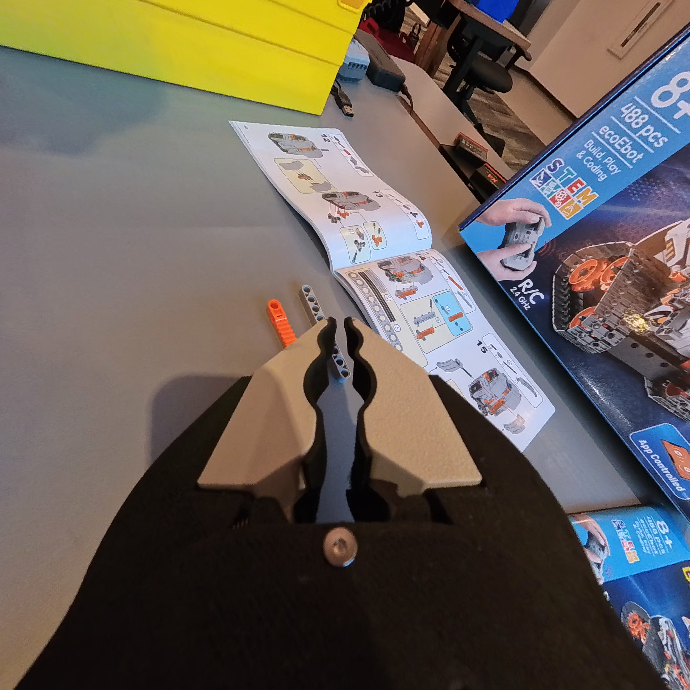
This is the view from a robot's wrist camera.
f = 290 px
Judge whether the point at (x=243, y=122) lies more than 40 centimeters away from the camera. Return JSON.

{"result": false}

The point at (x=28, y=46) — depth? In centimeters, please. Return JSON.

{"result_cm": 20.8}

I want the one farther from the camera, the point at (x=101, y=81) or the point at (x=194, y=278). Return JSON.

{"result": "point at (x=101, y=81)"}

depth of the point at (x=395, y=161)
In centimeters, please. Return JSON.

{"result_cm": 35.4}

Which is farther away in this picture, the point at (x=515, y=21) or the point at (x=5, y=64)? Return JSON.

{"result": "point at (x=515, y=21)"}

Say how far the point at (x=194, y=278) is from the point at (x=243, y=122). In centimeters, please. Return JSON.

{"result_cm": 19.0}

